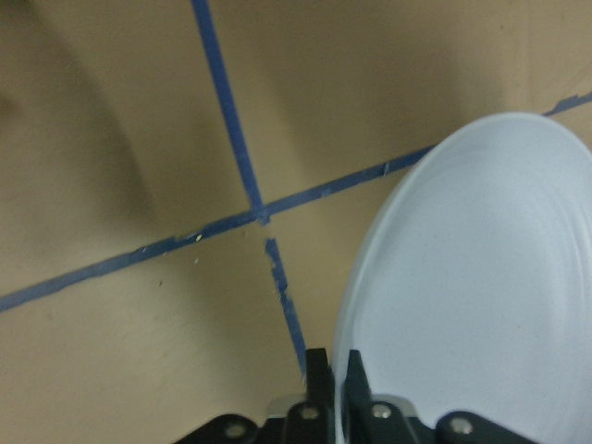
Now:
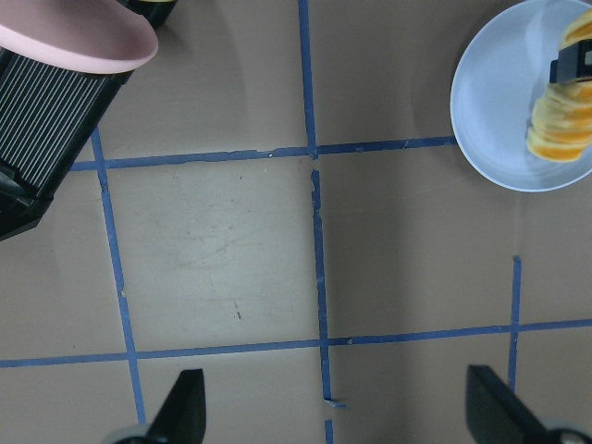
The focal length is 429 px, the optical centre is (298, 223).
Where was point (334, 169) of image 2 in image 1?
[296, 230]
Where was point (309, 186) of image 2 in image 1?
[266, 263]
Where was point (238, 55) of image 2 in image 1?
[97, 97]
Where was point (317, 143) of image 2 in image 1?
[264, 201]
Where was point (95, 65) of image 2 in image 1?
out of view
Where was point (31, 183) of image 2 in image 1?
out of view
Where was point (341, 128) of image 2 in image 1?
[294, 170]
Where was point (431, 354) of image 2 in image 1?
hidden
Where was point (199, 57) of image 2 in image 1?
[27, 117]
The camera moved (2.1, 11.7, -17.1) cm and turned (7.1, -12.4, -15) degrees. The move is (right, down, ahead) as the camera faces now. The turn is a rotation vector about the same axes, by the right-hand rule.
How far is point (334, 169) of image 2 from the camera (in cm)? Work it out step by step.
In image 1: (296, 230)
Lens distortion: small
With the camera's turn undone = (296, 230) rotated by (-7.1, 12.4, 15) degrees = (381, 296)
Parallax in y = 296 - 169 = 127 px
Pixels from centre = 296 - 223 = 73 px
Depth = (focal length * move down - pixels from centre * move ahead) / parallax = (429 * 11.7 - 73 * (-17.1)) / 127 = (5019.3 - (-1248.3)) / 127 = 6267.6 / 127 = 49.4 cm
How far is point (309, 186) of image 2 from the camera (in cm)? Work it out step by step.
In image 1: (266, 263)
Lens distortion: small
With the camera's turn undone = (266, 263) rotated by (-7.1, 12.4, 15) degrees = (342, 320)
Parallax in y = 320 - 186 = 134 px
Pixels from centre = 320 - 223 = 97 px
Depth = (focal length * move down - pixels from centre * move ahead) / parallax = (429 * 11.7 - 97 * (-17.1)) / 134 = (5019.3 - (-1658.7)) / 134 = 6678 / 134 = 49.8 cm
